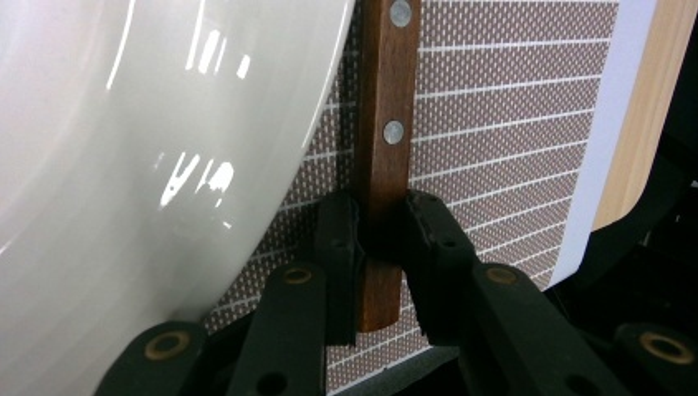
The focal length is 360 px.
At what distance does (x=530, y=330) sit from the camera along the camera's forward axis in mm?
54

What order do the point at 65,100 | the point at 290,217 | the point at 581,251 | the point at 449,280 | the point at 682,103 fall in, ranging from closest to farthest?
the point at 65,100
the point at 449,280
the point at 290,217
the point at 581,251
the point at 682,103

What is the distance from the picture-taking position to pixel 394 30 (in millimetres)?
78

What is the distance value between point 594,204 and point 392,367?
0.401 ft

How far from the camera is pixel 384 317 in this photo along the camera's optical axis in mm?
97

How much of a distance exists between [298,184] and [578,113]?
115mm

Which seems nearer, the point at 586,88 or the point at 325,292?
the point at 325,292

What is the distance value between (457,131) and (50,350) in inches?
4.33

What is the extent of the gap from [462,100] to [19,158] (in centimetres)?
10.6

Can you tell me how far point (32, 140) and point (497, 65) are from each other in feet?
0.382

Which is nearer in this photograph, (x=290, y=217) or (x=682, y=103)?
(x=290, y=217)

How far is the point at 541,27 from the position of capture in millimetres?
117

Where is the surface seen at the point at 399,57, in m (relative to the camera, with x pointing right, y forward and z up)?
(0.011, 0.080, 0.031)

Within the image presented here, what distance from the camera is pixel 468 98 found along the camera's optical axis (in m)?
0.113

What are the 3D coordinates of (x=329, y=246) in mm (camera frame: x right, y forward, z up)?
(-4, 72, -10)

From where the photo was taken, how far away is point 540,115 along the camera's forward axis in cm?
13.0

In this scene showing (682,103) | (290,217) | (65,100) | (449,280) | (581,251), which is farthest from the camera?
(682,103)

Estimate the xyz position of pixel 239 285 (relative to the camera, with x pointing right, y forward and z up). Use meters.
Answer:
(-0.031, 0.100, -0.025)

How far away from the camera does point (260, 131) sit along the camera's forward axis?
53mm

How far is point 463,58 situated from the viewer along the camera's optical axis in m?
0.107

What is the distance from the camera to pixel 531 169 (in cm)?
13.9

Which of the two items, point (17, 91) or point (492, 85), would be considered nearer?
point (17, 91)

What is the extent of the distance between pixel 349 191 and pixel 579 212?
130 millimetres
